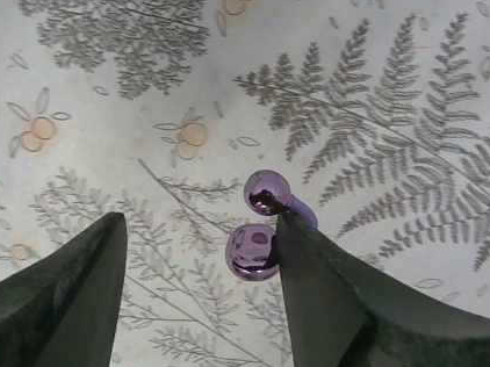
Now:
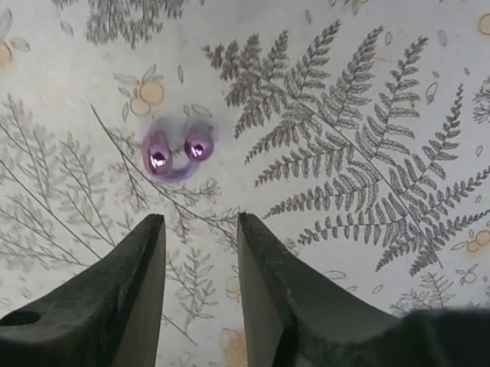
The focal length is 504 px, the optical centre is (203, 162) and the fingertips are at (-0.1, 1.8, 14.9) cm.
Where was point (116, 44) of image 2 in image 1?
[150, 95]
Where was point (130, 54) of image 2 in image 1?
[165, 101]
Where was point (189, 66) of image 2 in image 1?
[226, 100]
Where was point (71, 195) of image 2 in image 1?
[138, 252]
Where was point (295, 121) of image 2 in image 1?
[346, 130]
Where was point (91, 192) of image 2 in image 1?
[156, 245]
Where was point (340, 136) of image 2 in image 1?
[398, 135]
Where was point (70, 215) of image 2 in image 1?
[141, 271]
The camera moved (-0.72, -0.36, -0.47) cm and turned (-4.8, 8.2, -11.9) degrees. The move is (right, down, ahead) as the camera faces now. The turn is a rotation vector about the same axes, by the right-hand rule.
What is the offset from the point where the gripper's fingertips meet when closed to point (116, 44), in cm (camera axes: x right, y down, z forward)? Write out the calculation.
Same point in image 1: (150, 95)
Lens distortion: small
Corrected for the turn = (150, 95) rotated by (4.8, -8.2, 11.9) degrees = (95, 32)
Disparity in x = 95 - 116 = -21 px
Pixels from centre = 95 - 203 = -108 px
Depth = (focal length * move right - pixels from centre * move ahead) / disparity = (504 * (-0.72) - (-108) * (-0.47)) / (-21) = (-362.88 - 50.76) / (-21) = -413.64 / (-21) = 19.7 cm
Right of the camera = (x - centre x) * depth / focal length = (116 - 203) * 19.7 / 504 = -3.4 cm
Down from the camera = (y - centre y) * depth / focal length = (44 - 162) * 19.7 / 504 = -4.6 cm
Offset = (right, down, depth) - fingertips = (-3.4, -4.6, 19.7) - (-0.1, 1.8, 14.9) = (-3.3, -6.4, 4.8) cm
Between the fingers? no
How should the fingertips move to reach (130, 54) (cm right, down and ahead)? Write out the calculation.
Same point in image 1: (165, 101)
Lens distortion: small
Corrected for the turn = (165, 101) rotated by (4.8, -8.2, 11.9) degrees = (109, 42)
Disparity in x = 109 - 130 = -21 px
Pixels from centre = 109 - 203 = -94 px
Depth = (focal length * move right - pixels from centre * move ahead) / disparity = (504 * (-0.72) - (-94) * (-0.47)) / (-21) = (-362.88 - 44.18) / (-21) = -407.06 / (-21) = 19.4 cm
Right of the camera = (x - centre x) * depth / focal length = (130 - 203) * 19.4 / 504 = -2.8 cm
Down from the camera = (y - centre y) * depth / focal length = (54 - 162) * 19.4 / 504 = -4.2 cm
Offset = (right, down, depth) - fingertips = (-2.8, -4.2, 19.4) - (-0.1, 1.8, 14.9) = (-2.7, -6.0, 4.5) cm
Between the fingers? no
